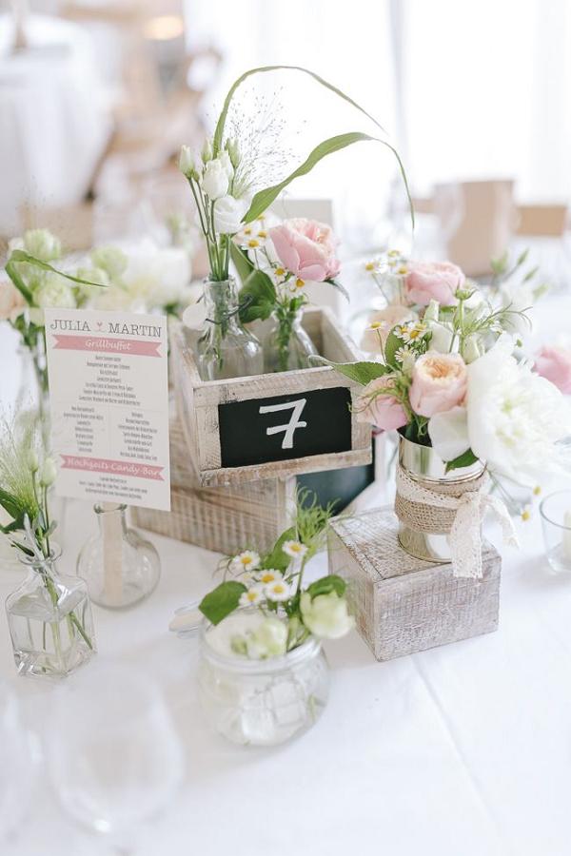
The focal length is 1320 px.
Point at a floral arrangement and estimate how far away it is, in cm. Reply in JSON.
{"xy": [279, 593], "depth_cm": 89.7}
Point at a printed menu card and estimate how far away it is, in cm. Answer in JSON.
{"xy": [109, 406], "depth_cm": 99.9}
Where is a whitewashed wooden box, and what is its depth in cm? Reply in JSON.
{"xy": [258, 411], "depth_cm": 102.6}
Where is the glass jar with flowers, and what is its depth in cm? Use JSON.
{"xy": [270, 638], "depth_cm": 87.4}
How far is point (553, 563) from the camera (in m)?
1.08
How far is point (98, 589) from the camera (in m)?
1.05
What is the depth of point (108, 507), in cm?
103.2
